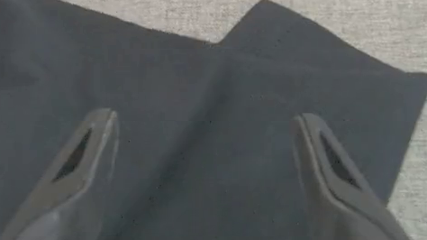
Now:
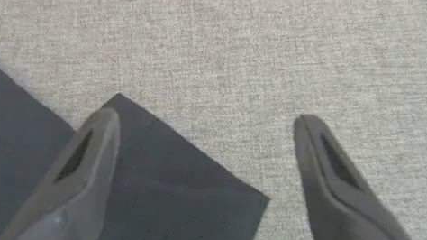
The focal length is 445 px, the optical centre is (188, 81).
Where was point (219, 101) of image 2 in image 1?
[366, 9]
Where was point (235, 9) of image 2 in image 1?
out of view
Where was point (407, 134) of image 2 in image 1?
out of view
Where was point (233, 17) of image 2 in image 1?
out of view
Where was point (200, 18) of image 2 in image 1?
out of view
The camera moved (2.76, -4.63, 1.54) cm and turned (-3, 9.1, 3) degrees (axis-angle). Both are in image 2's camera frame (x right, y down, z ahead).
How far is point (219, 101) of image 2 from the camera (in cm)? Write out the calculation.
In image 1: (366, 9)
Lens distortion: small
Corrected for the turn = (366, 9) rotated by (3, -9.1, -3) degrees = (285, -18)
Disparity in y = -18 - 101 = -119 px
Pixels from centre = -18 - 81 = -99 px
Depth = (focal length · move down - pixels from centre · move ahead) / disparity = (445 · (-4.63) - (-99) · 1.54) / (-119) = (-2060.35 - (-152.46)) / (-119) = -1907.89 / (-119) = 16.0 cm
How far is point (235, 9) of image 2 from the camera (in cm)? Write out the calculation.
In image 1: out of view, so can't triangulate
Depth ≈ 17.8 cm
